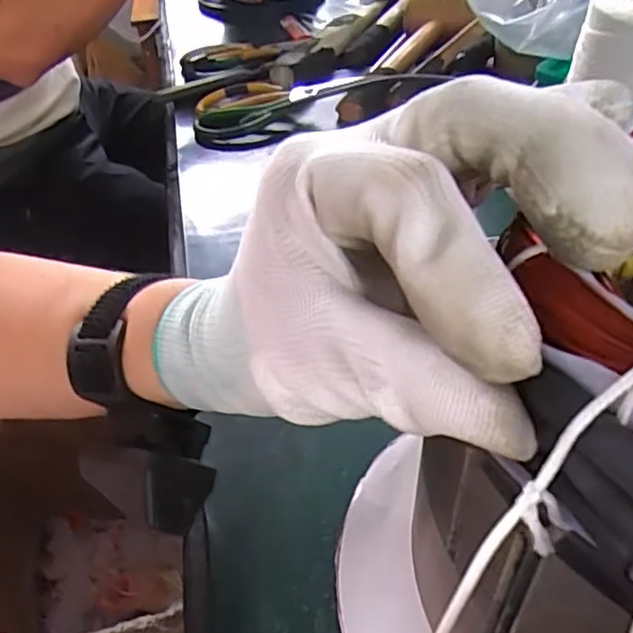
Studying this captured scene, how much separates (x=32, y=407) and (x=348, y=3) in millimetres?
815

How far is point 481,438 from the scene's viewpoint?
0.130 meters

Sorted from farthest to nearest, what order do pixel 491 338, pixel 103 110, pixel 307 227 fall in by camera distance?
pixel 103 110 > pixel 307 227 > pixel 491 338

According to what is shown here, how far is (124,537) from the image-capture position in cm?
99.5

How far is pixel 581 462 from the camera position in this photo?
0.117m

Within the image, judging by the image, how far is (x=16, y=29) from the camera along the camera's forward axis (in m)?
0.615

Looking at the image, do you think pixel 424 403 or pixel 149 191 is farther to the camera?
pixel 149 191

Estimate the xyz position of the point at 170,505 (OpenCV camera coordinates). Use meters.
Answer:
(-0.059, 0.076, 0.251)

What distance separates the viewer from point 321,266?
0.166 meters

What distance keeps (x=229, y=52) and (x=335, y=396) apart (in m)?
0.716

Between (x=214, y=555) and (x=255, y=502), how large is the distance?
33mm

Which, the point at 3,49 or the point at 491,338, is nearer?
the point at 491,338

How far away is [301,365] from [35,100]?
865 mm

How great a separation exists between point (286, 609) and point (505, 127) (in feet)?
0.718

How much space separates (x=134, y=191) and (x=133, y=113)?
25.7 centimetres

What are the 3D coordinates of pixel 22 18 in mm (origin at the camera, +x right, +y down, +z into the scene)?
(-305, -309, 614)

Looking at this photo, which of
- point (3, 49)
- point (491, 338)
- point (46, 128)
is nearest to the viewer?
point (491, 338)

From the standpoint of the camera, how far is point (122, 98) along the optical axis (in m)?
1.090

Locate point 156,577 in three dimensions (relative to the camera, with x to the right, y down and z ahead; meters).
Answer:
(-0.233, 0.376, 0.898)

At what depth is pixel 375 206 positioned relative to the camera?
139 mm

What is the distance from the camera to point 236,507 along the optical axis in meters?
0.306

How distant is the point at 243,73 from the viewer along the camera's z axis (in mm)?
722
